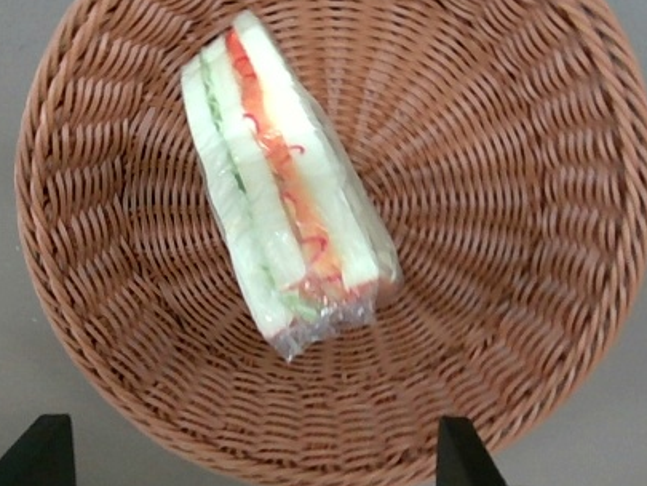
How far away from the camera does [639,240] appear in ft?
0.925

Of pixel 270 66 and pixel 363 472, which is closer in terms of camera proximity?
pixel 270 66

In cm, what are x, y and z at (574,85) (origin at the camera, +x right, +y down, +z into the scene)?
(11.3, -7.1, 27.9)

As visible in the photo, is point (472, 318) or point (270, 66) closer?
point (270, 66)

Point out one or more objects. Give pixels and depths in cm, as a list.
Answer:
- round reddish-brown wicker basket [542,75]: 28.9 cm
- sandwich [285,178]: 23.2 cm

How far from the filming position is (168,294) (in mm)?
339

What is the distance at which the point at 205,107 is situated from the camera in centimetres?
26.9

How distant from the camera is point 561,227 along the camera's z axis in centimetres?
31.3

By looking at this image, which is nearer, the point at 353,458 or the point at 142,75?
the point at 142,75

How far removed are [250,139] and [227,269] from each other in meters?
0.104

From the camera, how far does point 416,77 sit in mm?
302

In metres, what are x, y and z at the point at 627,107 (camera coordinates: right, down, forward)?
(0.128, -0.057, 0.262)

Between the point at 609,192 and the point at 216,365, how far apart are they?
0.723 feet

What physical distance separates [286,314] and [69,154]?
0.147 meters

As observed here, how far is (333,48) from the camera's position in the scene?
299 millimetres

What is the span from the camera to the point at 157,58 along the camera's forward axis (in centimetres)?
30.1

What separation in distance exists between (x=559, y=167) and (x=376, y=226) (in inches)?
4.73

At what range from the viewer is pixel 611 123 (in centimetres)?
27.4
